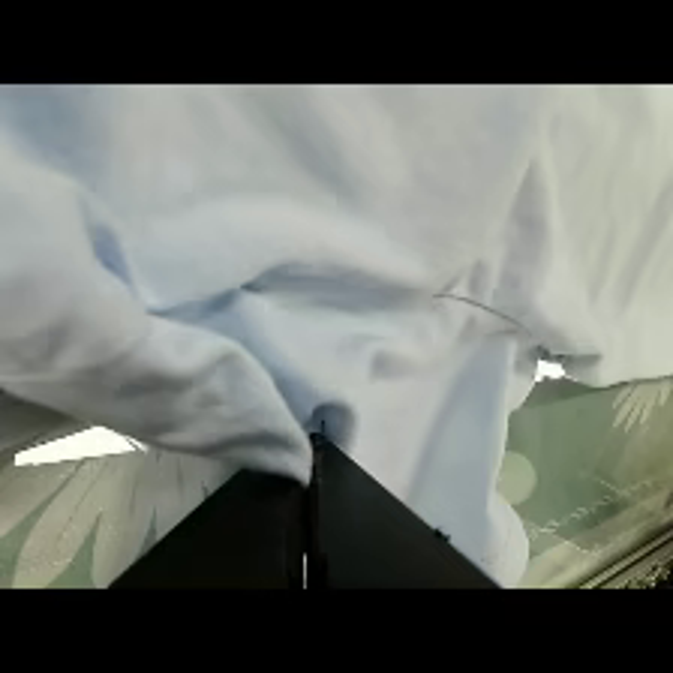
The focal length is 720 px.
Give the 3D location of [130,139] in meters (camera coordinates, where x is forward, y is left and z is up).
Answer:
(0.125, 0.032, 0.036)

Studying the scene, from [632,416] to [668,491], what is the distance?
0.162 meters

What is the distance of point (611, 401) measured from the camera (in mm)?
349

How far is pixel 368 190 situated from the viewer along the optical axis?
16.9cm

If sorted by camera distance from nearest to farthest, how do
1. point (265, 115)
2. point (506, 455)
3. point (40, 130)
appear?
point (40, 130) < point (265, 115) < point (506, 455)

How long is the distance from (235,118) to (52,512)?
0.292 feet

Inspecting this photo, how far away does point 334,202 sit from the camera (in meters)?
0.165

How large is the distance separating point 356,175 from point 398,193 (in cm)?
1.8

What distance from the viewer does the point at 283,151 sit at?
0.151 meters

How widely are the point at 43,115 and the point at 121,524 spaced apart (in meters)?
0.092

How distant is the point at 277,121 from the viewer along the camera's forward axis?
0.478 feet

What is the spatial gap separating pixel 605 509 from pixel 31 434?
372mm

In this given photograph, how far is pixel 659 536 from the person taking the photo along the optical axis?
0.547 m

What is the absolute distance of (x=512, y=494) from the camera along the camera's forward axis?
31.7 cm

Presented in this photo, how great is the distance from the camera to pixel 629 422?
38.3 centimetres

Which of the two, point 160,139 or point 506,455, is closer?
point 160,139

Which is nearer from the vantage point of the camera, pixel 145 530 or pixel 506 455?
pixel 145 530

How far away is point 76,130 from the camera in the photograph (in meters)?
0.119

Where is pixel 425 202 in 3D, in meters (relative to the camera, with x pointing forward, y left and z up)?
(0.185, -0.029, 0.037)

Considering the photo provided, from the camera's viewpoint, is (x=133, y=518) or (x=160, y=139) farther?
(x=133, y=518)

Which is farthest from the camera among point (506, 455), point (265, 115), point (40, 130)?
point (506, 455)

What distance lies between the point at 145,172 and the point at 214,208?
0.058 ft

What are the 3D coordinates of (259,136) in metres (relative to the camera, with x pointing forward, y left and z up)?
(0.146, 0.011, 0.043)
